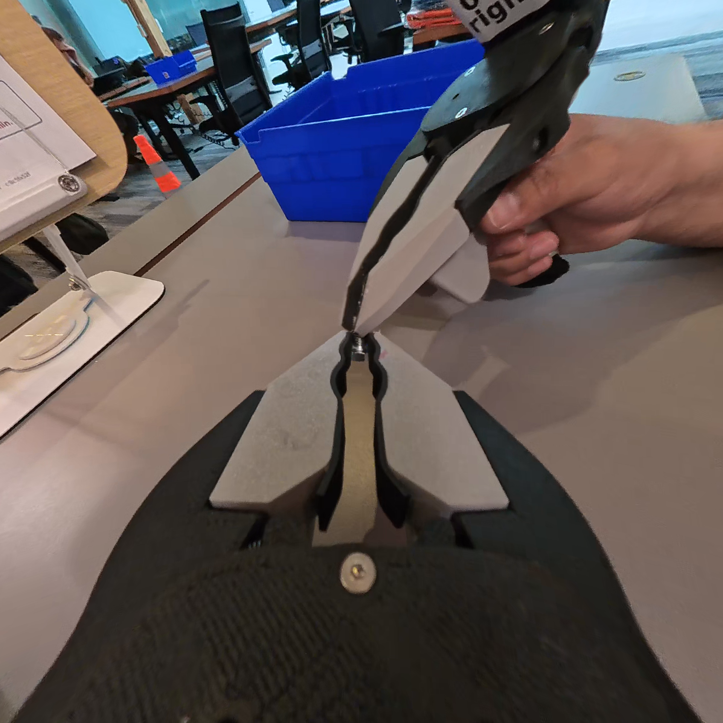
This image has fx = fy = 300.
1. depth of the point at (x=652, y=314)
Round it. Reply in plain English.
I'd say 20cm.
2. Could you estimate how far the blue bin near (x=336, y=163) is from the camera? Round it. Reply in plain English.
30cm from the camera.
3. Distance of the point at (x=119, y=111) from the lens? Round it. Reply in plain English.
Depth: 342cm.
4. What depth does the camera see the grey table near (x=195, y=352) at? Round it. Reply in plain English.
The camera is 28cm from the grey table near (x=195, y=352).
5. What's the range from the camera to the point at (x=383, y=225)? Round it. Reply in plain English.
Around 15cm.
